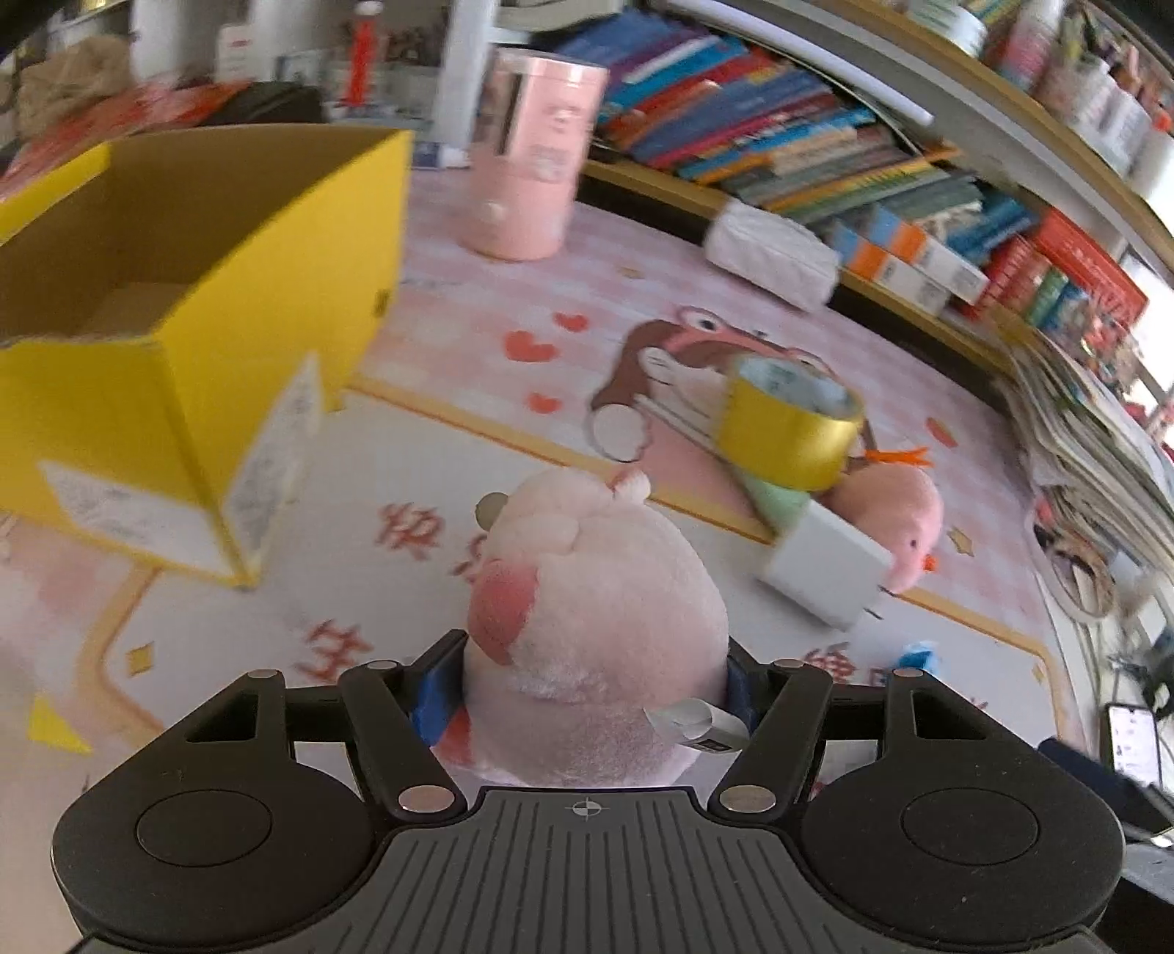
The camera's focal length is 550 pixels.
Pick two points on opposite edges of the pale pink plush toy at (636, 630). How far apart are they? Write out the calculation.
Physical size ≈ 5.8 cm
Opposite edges: (466, 622), (729, 635)
Size in the image = sqrt((729 - 466)^2 + (635 - 622)^2) = 263 px
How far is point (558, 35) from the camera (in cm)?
45.8
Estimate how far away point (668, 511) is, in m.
0.267
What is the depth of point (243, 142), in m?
0.224
